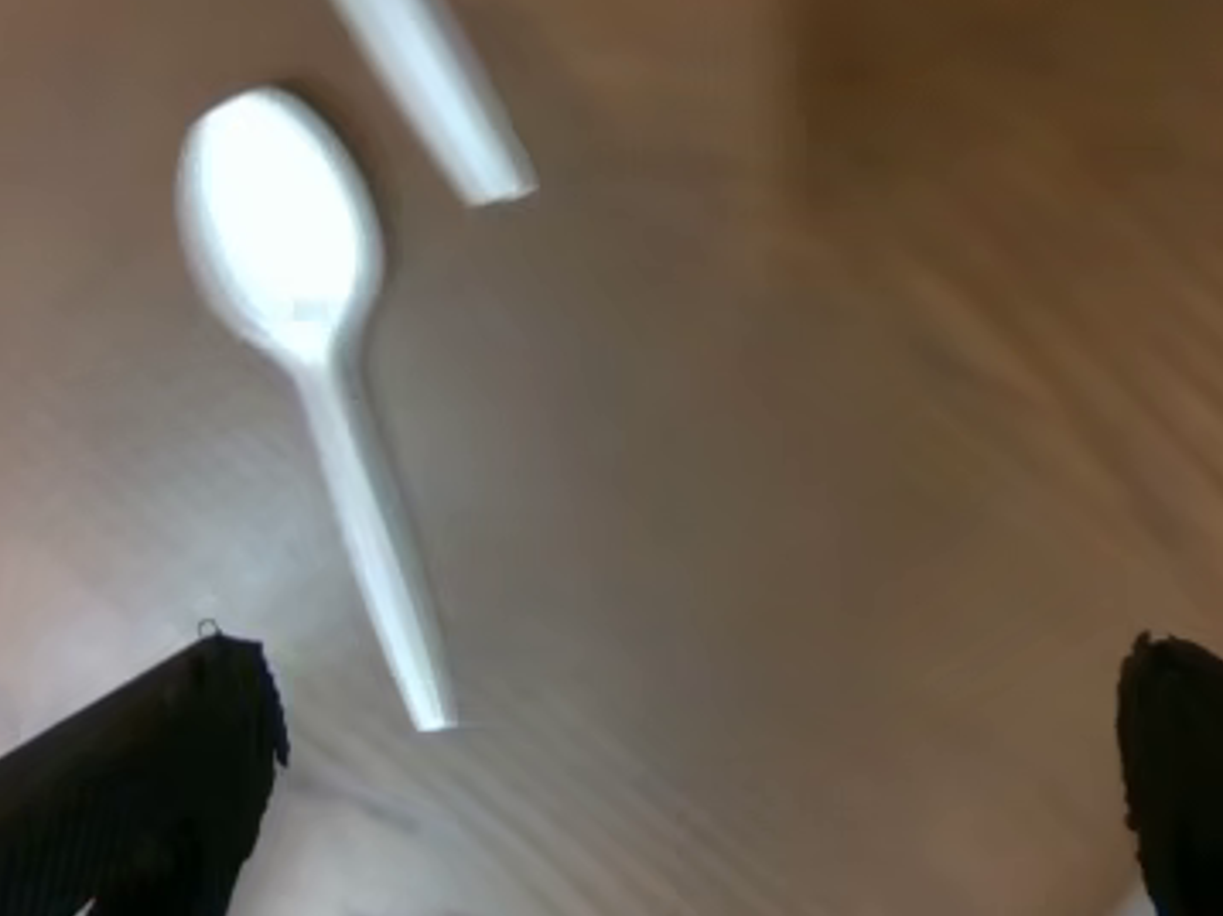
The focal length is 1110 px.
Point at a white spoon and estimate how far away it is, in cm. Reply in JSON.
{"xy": [271, 189], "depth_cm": 27.8}
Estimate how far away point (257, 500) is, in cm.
28.8
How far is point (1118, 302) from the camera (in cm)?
29.9
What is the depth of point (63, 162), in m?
0.28
